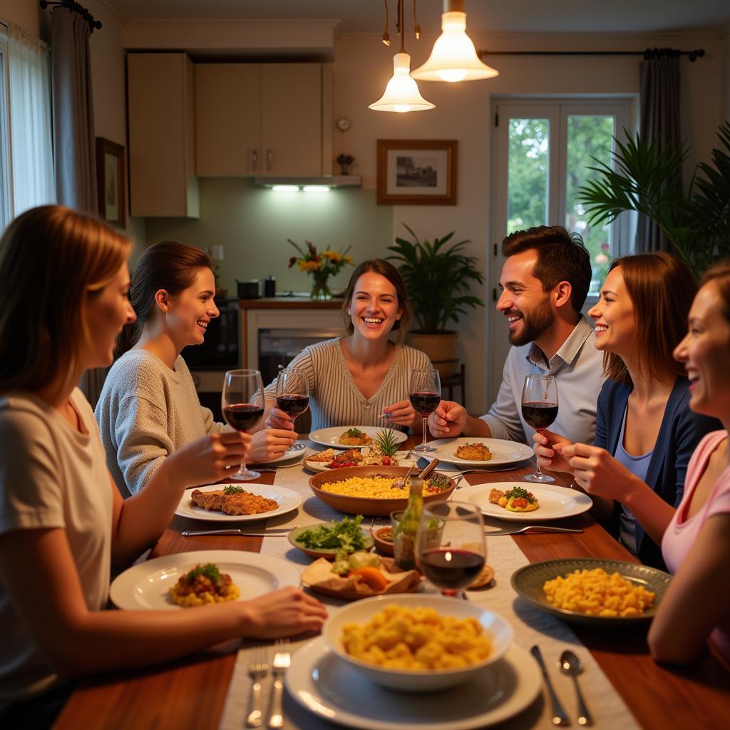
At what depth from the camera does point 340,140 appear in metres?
6.09

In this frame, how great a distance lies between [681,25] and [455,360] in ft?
9.52

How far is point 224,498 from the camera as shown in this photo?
5.74 ft

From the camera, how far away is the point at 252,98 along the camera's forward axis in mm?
5785

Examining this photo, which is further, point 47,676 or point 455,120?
point 455,120

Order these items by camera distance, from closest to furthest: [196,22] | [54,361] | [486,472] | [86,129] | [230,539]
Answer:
[54,361]
[230,539]
[486,472]
[86,129]
[196,22]

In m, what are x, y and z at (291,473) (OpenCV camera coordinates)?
(-0.20, 0.29, 2.17)

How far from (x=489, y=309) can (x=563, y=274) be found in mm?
3450

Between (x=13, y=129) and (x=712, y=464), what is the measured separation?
3.77m

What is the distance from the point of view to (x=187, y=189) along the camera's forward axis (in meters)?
5.70

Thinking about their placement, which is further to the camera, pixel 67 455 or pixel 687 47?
pixel 687 47

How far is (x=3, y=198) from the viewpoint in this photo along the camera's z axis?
3.93 metres

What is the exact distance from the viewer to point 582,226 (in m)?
6.33

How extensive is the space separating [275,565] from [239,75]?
508cm

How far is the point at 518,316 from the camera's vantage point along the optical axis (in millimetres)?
2885

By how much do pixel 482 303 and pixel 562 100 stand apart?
1.71 metres

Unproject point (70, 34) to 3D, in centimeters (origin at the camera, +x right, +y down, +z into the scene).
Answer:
(-156, -175, 425)

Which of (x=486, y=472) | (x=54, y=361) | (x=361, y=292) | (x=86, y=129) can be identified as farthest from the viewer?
(x=86, y=129)

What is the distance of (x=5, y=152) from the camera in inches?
154

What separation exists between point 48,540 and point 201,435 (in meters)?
1.36

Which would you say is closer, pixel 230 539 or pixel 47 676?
pixel 47 676

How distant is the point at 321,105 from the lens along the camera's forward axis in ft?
18.9

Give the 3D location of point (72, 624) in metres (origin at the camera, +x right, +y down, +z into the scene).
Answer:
(-0.39, 0.35, 1.08)
